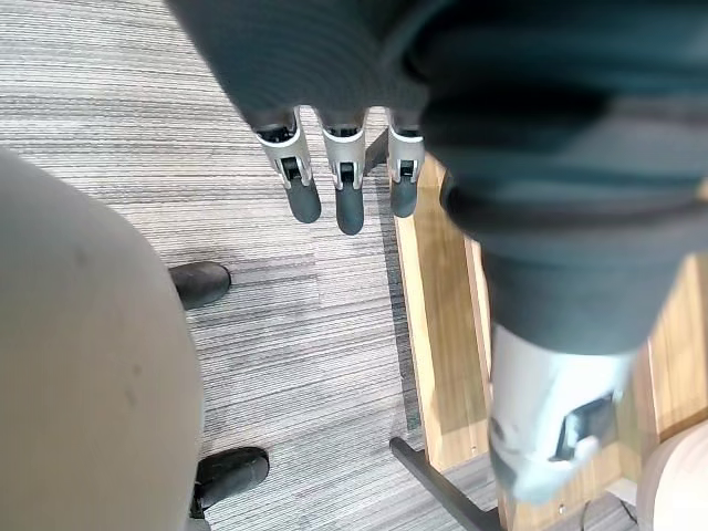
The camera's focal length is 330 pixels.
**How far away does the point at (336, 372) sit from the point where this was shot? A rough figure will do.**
The scene depth at the point at (336, 372) is 59 cm.

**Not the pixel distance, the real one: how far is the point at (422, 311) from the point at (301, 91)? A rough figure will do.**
The real-world distance between the point at (422, 311) and the point at (301, 91) is approximately 50 cm.

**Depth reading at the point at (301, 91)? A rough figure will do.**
From where the picture was taken, the point at (301, 91) is about 7 cm away.

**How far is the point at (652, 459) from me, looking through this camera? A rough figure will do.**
From the lens, the point at (652, 459) is about 23 cm away.

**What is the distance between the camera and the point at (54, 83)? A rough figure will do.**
The point at (54, 83) is at a depth of 44 cm.

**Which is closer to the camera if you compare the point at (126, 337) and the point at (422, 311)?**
In the comparison between the point at (126, 337) and the point at (422, 311), the closer to the camera is the point at (126, 337).

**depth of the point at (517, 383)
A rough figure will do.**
The range from the camera to the point at (517, 383) is 7 cm.

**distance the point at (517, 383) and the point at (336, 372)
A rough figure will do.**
A string stretched from the point at (517, 383) to the point at (336, 372) would measure 54 cm.

